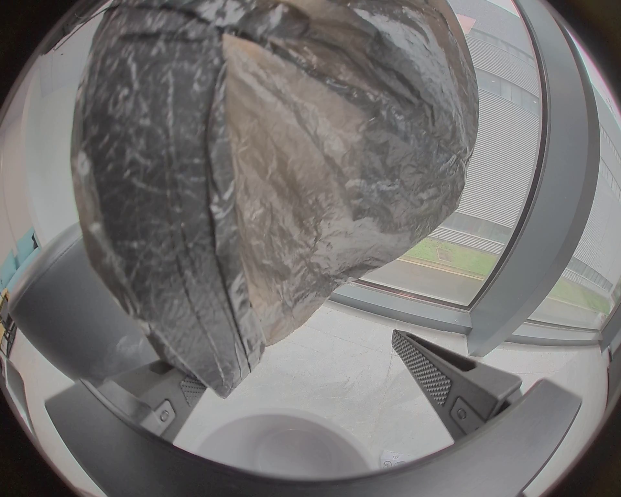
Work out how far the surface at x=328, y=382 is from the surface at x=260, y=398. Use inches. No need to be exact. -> It comes to 8 inches.
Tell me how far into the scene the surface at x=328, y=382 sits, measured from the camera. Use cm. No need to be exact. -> Maybe 38 centimetres.
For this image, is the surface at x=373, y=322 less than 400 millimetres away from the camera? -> no
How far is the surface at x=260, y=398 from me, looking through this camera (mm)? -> About 348 millimetres.
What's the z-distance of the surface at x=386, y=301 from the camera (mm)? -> It's roughly 523 millimetres from the lens.
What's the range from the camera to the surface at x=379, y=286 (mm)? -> Looks like 569 millimetres.
